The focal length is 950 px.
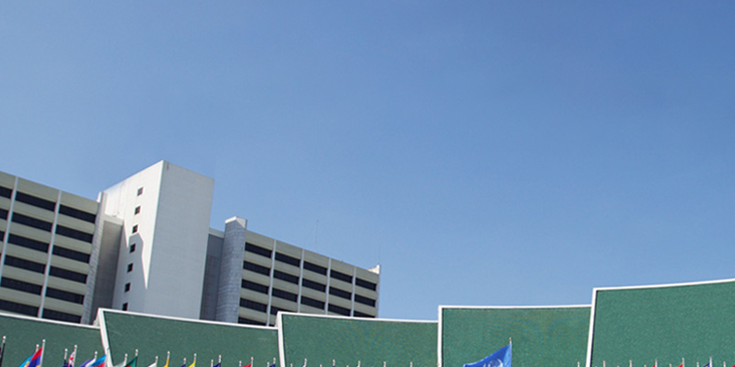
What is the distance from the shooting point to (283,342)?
53019 millimetres

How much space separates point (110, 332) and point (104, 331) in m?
0.46

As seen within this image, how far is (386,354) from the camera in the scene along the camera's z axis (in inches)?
2082

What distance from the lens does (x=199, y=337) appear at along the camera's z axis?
5408cm

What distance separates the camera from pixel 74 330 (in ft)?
176

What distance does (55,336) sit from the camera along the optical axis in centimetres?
5234

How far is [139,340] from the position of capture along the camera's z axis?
173 feet

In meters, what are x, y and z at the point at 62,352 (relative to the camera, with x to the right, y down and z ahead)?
(-15.69, 8.85, 51.24)

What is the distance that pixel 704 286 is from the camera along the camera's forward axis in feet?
165

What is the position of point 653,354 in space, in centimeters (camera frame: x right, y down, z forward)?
(1499, 898, 4818)

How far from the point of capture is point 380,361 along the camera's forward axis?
52611 mm

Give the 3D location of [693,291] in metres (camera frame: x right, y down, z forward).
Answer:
(17.95, 5.91, 50.52)

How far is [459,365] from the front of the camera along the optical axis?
5160 cm
